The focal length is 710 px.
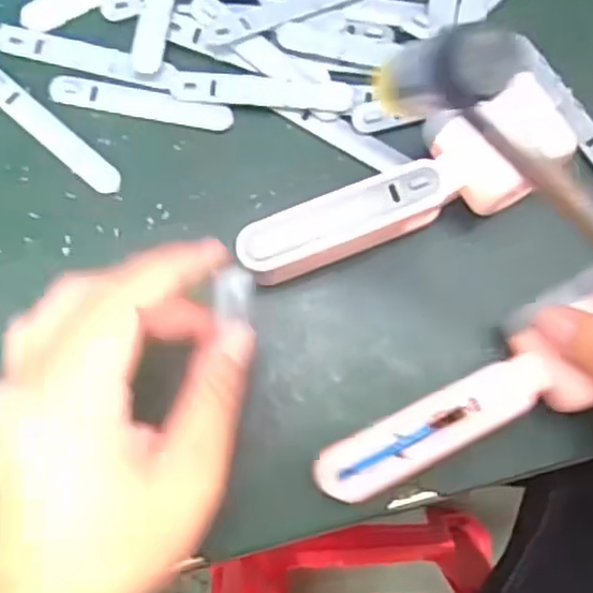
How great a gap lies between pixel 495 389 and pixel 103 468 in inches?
6.69

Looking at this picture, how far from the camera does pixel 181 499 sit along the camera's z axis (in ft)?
0.859

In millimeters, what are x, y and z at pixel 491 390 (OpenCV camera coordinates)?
(87, 42, 313)

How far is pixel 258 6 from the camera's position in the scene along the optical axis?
38.8 cm

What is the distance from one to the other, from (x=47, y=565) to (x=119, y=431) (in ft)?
0.166

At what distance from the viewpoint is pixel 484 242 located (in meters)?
0.373

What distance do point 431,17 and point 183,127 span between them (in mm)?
143

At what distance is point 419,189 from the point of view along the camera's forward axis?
329mm

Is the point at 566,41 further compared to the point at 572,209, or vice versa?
the point at 566,41

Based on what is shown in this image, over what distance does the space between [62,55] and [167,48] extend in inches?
2.18

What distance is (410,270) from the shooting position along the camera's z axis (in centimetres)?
38.2

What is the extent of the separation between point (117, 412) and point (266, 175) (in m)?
0.173

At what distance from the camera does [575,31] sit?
0.394m

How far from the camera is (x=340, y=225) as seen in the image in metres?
0.334

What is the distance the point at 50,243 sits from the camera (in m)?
0.375

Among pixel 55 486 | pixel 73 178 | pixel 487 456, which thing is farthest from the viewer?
pixel 73 178

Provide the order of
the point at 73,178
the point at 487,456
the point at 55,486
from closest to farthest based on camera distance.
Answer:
the point at 55,486 → the point at 487,456 → the point at 73,178

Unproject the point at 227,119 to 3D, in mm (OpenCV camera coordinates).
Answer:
(-36, -92, 385)

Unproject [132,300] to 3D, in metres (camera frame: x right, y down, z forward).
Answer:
(-0.056, 0.002, 0.249)

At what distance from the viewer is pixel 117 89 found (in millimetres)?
387

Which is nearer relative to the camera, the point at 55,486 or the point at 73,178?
the point at 55,486

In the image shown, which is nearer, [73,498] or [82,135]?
[73,498]

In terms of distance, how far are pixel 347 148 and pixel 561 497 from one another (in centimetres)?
28.0
